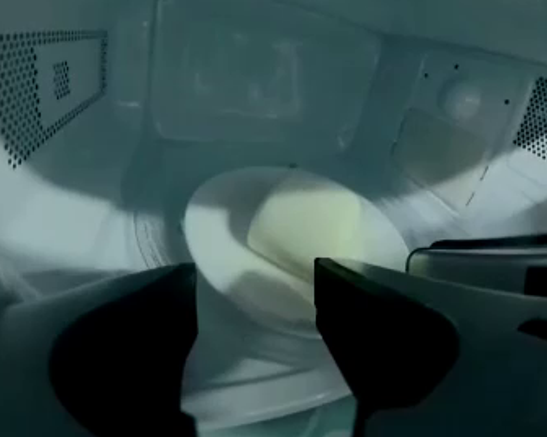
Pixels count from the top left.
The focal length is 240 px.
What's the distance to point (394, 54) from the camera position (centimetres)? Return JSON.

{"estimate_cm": 23.8}

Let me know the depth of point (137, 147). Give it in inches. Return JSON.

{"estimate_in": 8.3}

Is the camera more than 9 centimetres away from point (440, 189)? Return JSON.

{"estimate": true}

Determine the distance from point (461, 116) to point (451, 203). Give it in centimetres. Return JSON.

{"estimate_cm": 8.0}

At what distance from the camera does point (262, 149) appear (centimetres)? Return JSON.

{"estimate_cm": 28.7}

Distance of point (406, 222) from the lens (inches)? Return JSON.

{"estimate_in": 9.0}

